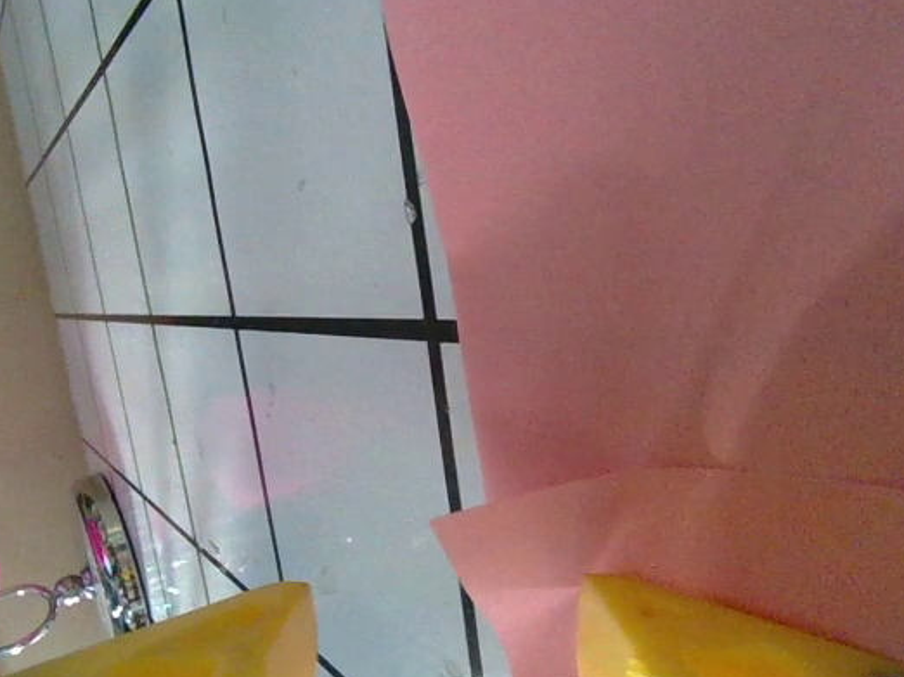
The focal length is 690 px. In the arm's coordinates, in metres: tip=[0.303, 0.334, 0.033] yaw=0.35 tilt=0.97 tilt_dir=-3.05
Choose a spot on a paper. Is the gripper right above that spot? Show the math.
Paper: pixel (709, 199)
Where the gripper would land: (549, 567)
Error right in the image ≈ 0.022 m
Error up in the image ≈ 0.055 m
Image right, in the arm's axes = (cos(yaw), sin(yaw)) = (cos(0.35), sin(0.35)) = (0.939, 0.343)
Image up, in the arm's axes = (-sin(yaw), cos(yaw)) = (-0.343, 0.939)
Move = error right × image right + error up × image up = 0.022 × (0.939, 0.343) + 0.055 × (-0.343, 0.939) = (0.002, 0.059) m
Target = tip + move = (0.303, 0.334) + (0.002, 0.059) = (0.305, 0.393) m
Distance to move = √(0.002² + 0.059²) = 0.059 m
Lined up (within 0.02 m)? 0.059 ≥ 0.02, so no
